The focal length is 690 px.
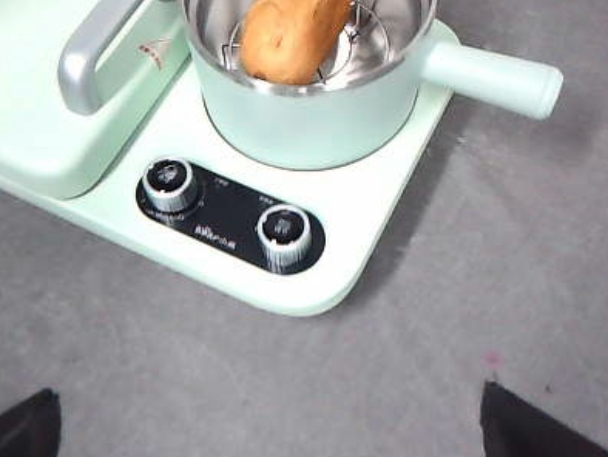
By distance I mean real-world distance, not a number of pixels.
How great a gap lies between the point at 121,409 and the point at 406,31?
0.302 m

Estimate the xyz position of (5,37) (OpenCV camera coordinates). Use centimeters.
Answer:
(-21.0, -13.4, 48.5)

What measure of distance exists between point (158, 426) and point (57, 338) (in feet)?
0.319

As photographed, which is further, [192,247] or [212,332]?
[212,332]

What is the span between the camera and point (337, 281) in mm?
433

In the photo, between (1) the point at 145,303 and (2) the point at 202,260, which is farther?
(1) the point at 145,303

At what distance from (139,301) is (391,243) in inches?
7.29

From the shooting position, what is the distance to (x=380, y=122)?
0.447m

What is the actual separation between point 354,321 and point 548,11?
12.82 inches

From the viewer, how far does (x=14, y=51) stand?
479 millimetres

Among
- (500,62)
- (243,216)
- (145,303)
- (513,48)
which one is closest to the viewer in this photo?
(500,62)

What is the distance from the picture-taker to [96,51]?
43.6 cm

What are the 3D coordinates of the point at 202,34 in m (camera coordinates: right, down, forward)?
(-0.063, -0.121, 0.437)

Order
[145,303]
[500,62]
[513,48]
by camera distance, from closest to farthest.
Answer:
[500,62] → [145,303] → [513,48]

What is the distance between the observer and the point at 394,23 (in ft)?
1.450

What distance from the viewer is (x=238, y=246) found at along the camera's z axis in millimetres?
443

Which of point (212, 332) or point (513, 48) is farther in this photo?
point (513, 48)

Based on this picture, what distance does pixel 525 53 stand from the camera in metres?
0.583

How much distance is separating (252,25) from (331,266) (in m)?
0.157

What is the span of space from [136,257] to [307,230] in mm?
148

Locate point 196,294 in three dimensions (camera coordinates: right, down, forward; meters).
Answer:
(-0.076, 0.047, 0.490)

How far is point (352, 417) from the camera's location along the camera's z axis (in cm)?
44.7

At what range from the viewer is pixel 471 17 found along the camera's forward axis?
602 millimetres
